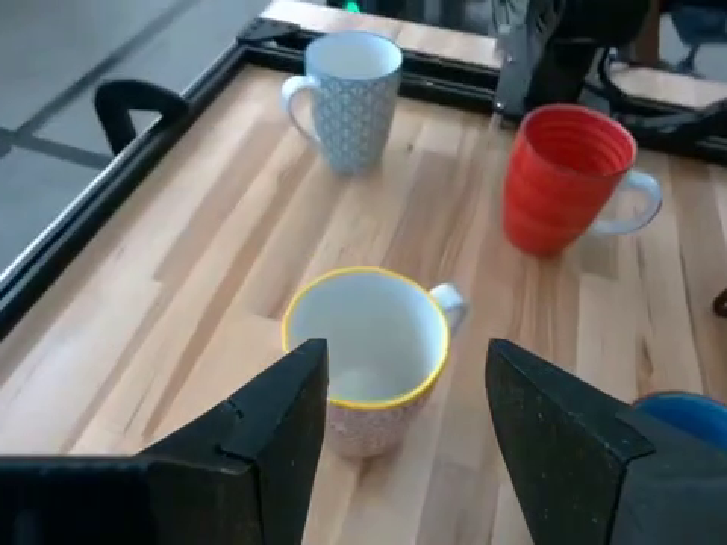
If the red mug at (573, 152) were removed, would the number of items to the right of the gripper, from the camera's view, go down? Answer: yes
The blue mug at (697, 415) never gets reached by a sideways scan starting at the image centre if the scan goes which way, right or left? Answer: left
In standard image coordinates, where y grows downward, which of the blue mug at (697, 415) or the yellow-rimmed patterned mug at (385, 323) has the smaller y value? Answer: the yellow-rimmed patterned mug
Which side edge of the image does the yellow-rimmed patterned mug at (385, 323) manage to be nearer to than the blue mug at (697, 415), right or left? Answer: left
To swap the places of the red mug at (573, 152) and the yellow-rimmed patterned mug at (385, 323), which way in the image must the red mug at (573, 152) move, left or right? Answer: left
